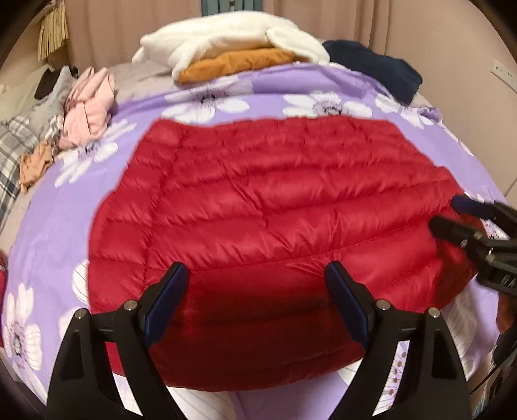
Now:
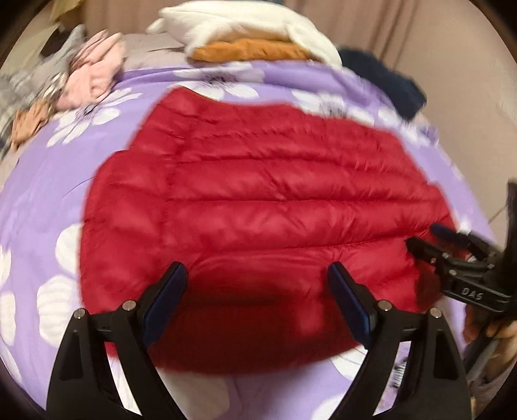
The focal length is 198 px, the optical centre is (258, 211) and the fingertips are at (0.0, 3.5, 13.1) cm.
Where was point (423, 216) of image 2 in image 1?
[428, 203]
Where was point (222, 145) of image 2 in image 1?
[200, 170]
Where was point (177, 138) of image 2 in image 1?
[160, 170]
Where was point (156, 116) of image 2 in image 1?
[141, 152]
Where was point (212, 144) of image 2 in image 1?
[192, 171]
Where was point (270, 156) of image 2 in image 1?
[245, 174]
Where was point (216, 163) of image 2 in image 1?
[196, 188]
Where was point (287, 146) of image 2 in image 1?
[260, 161]
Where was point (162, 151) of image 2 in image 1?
[147, 183]
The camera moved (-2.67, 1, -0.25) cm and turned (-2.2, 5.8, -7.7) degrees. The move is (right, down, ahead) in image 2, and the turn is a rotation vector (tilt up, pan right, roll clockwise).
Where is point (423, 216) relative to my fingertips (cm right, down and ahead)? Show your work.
Match in image 1: (428, 203)
Lens distortion: too large to triangulate
Estimated depth ≈ 14.1 cm
Right of the camera ≈ 15.8 cm
Down from the camera ≈ 0.5 cm
Offset = (right, down, depth) - fingertips = (15.8, 0.5, 14.1) - (0.0, 3.5, 13.1) = (15.8, -3.0, 1.0) cm
Would closing now pinch that exact spot? no
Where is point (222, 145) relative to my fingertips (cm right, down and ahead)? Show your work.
Match in image 1: (200, 170)
Lens distortion: small
With the camera's turn undone = (200, 170) rotated by (2.2, -5.8, 7.7) degrees = (184, 151)
Shift in x = 184 - 222 = -38 px
Pixels from centre = 184 - 258 = -74 px
Depth = (focal length * move right - pixels from centre * move ahead) / shift = (198 * (-2.67) - (-74) * (-0.25)) / (-38) = (-528.66 - 18.5) / (-38) = -547.16 / (-38) = 14.4 cm
Right of the camera ≈ -2.8 cm
Down from the camera ≈ -5.0 cm
Offset = (right, down, depth) - fingertips = (-2.8, -5.0, 14.4) - (0.0, 3.5, 13.1) = (-2.8, -8.5, 1.3) cm
Would closing now pinch that exact spot? no
